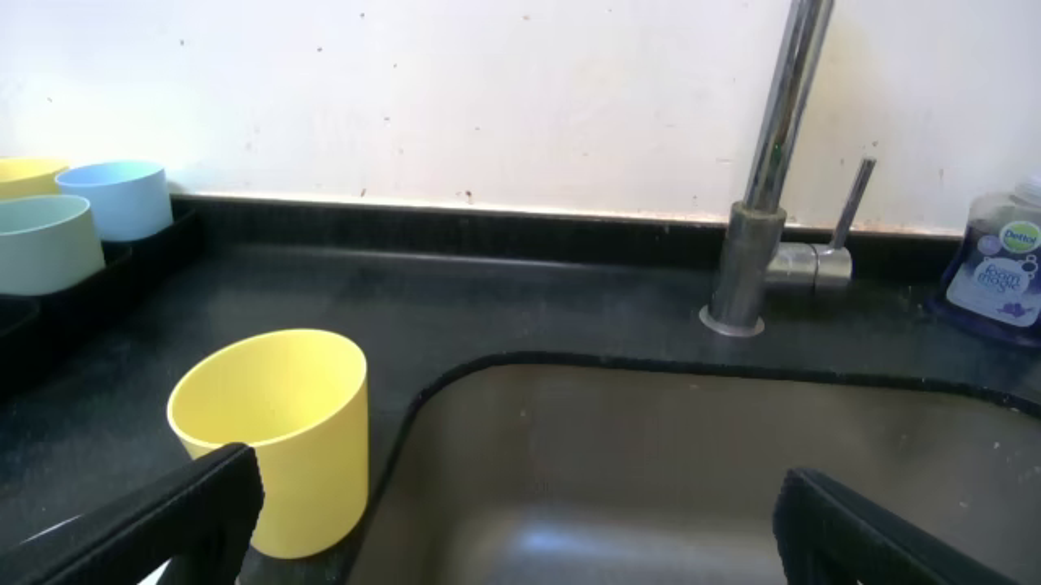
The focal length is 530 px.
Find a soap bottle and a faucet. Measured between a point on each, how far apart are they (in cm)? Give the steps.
Soap bottle: at (994, 259), depth ≈ 38.9 cm
Faucet: at (765, 194), depth ≈ 36.7 cm
Difference in the image plane ≈ 18.5 cm
Depth difference = 38.9 − 36.7 = 2.2 cm
Straight-line distance = √(difference in the image plane² + depth difference²) = √(18.5² + 2.2²) = 18.6 cm
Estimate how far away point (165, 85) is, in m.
0.474
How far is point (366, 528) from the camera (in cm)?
24.5
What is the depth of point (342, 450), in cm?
21.7
